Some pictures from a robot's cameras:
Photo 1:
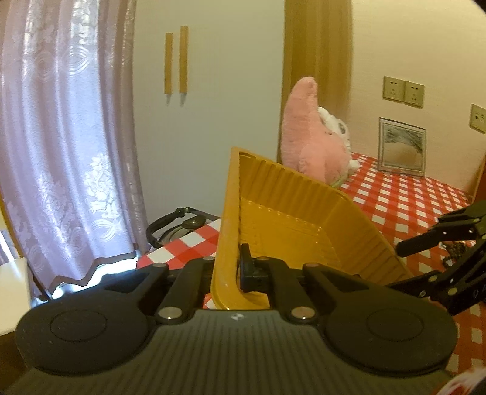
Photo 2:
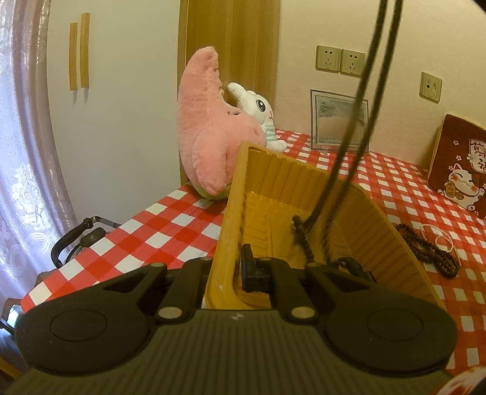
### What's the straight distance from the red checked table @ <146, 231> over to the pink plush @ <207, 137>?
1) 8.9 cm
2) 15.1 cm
2) 15.1 cm

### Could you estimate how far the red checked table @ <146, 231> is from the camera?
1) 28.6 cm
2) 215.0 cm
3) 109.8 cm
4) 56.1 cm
1) 28.6 cm

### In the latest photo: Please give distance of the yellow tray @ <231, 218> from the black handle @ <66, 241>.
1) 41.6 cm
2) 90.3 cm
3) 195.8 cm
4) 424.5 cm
1) 41.6 cm

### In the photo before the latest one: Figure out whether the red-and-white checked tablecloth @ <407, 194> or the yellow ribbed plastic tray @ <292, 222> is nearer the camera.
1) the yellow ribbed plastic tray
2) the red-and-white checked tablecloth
1) the yellow ribbed plastic tray

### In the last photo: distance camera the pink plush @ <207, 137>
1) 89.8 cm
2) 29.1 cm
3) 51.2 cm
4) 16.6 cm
2) 29.1 cm

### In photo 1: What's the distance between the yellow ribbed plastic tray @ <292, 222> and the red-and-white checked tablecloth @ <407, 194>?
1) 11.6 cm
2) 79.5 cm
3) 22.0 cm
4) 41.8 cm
4) 41.8 cm

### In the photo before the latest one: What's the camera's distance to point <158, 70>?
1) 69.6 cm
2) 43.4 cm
1) 69.6 cm

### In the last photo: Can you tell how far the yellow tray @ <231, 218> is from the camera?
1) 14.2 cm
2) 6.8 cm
1) 14.2 cm

